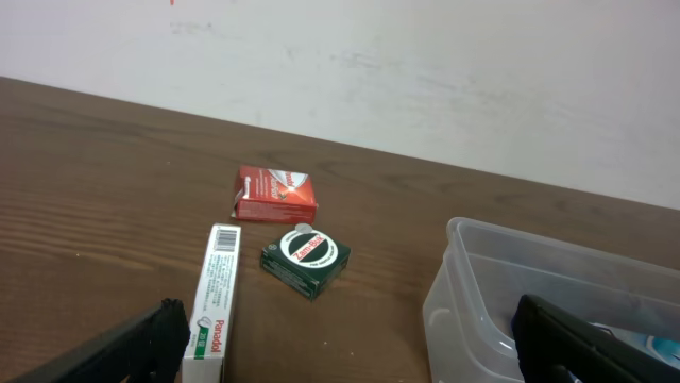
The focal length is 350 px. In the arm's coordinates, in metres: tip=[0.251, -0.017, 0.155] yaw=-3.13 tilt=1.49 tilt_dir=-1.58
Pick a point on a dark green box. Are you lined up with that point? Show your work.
Dark green box: at (305, 259)
Spot straight below the gripper: below the image
Error right in the image ≈ 0.003 m
Error up in the image ≈ 0.179 m
Image right, in the arm's axes = (cos(yaw), sin(yaw)) = (cos(-3.13), sin(-3.13)) = (-1.000, -0.012)
Image up, in the arm's axes = (-sin(yaw), cos(yaw)) = (0.012, -1.000)
Move = error right × image right + error up × image up = 0.003 × (-1.000, -0.012) + 0.179 × (0.012, -1.000) = (-0.001, -0.179) m
Target = tip + move = (0.251, -0.017) + (-0.001, -0.179) = (0.250, -0.196) m
Length of the move = √((-0.001)² + (-0.179)²) = 0.179 m
Lined up (within 0.02 m)? 0.179 ≥ 0.02, so no
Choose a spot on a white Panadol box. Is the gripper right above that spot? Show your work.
White Panadol box: at (214, 302)
Spot straight below the gripper: below the image
Error right in the image ≈ -0.055 m
Error up in the image ≈ 0.093 m
Image right, in the arm's axes = (cos(yaw), sin(yaw)) = (cos(-3.13), sin(-3.13)) = (-1.000, -0.012)
Image up, in the arm's axes = (-sin(yaw), cos(yaw)) = (0.012, -1.000)
Move = error right × image right + error up × image up = -0.055 × (-1.000, -0.012) + 0.093 × (0.012, -1.000) = (0.056, -0.092) m
Target = tip + move = (0.251, -0.017) + (0.056, -0.092) = (0.307, -0.109) m
Length of the move = √(0.056² + (-0.092)²) = 0.108 m
Lined up (within 0.02 m)? 0.108 ≥ 0.02, so no
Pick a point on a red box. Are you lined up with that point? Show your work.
Red box: at (274, 193)
Spot straight below the gripper: below the image
Error right in the image ≈ -0.042 m
Error up in the image ≈ 0.267 m
Image right, in the arm's axes = (cos(yaw), sin(yaw)) = (cos(-3.13), sin(-3.13)) = (-1.000, -0.012)
Image up, in the arm's axes = (-sin(yaw), cos(yaw)) = (0.012, -1.000)
Move = error right × image right + error up × image up = -0.042 × (-1.000, -0.012) + 0.267 × (0.012, -1.000) = (0.045, -0.266) m
Target = tip + move = (0.251, -0.017) + (0.045, -0.266) = (0.296, -0.283) m
Length of the move = √(0.045² + (-0.266)²) = 0.270 m
Lined up (within 0.02 m)? 0.270 ≥ 0.02, so no
